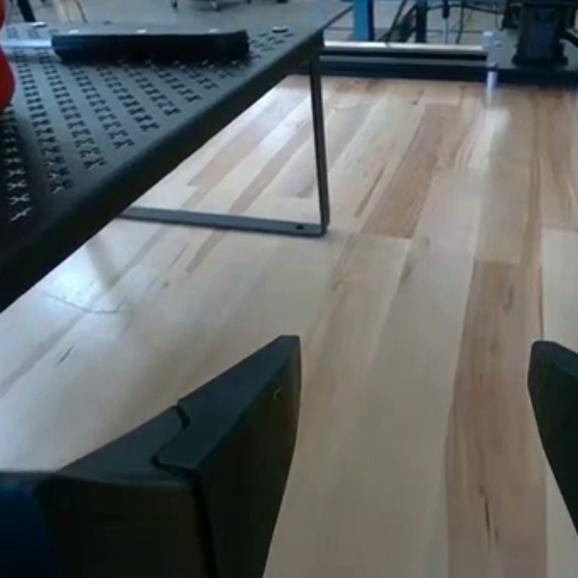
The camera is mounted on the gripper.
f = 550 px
[request] to point at the thin leg at (318, 147) how must the gripper move in left right and up down
Roughly is fine.
[reply] 5 cm to the left, 1 cm up
[request] What advance is still needed to bring the fingertips level with the thin leg at (318, 147)? Roughly is fine.
[reply] 28 cm
